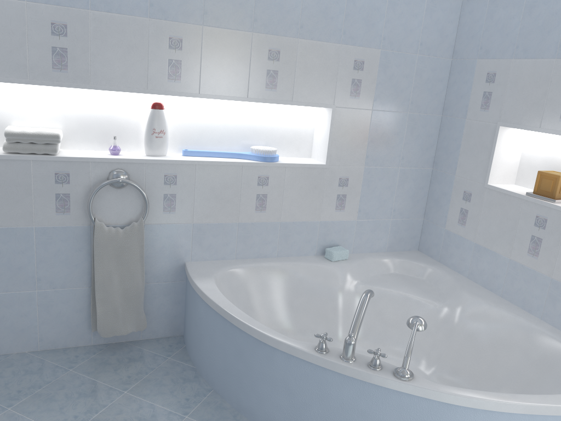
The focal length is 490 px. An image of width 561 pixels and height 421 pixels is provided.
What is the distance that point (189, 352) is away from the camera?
101 inches

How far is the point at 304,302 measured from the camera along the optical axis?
9.07 feet

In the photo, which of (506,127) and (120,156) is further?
(506,127)

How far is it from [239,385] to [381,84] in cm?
179

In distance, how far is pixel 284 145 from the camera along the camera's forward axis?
2.88m

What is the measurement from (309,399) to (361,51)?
1825mm

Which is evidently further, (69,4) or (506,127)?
(506,127)

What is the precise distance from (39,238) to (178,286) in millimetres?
744

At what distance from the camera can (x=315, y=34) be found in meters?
2.56

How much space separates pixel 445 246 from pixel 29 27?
2.49 meters

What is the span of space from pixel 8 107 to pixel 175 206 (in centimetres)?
91

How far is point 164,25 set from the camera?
7.48 ft

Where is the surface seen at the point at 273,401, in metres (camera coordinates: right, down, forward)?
(-0.03, 0.80, 2.03)

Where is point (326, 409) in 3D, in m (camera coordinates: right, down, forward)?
(0.18, 0.78, 1.90)

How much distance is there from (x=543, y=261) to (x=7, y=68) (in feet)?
8.57

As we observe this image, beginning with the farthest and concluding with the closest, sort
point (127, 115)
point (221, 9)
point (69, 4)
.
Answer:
point (127, 115) → point (221, 9) → point (69, 4)

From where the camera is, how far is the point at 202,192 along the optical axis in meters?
2.57

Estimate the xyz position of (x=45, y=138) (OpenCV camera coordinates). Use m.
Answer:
(-1.08, -0.33, 2.24)

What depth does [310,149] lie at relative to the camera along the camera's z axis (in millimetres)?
2949

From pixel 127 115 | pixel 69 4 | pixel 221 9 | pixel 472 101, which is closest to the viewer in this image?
pixel 69 4

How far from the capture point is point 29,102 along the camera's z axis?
2.33m

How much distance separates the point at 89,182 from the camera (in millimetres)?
2350

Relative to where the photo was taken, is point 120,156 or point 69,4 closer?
point 69,4
